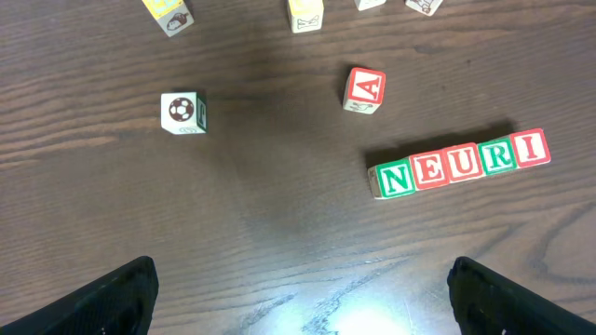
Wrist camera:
Can you estimate how wide the green-framed cube at [497, 154] actually is? [mm] Roughly is fine. Return JSON.
=> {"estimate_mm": 28}
The green-framed cube at [497, 154] from the red-and-green cube row NEURI at [470, 161], distance? [mm] Roughly is fine. Return JSON.
=> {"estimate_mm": 24}
Camera-to-green-framed cube at [497, 154] range? [mm] Roughly is fine. Return JSON.
=> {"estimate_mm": 257}
What depth does the camera see the red-and-green cube row NEURI at [470, 161] at? [mm] Roughly is fine. Return JSON.
=> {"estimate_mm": 257}
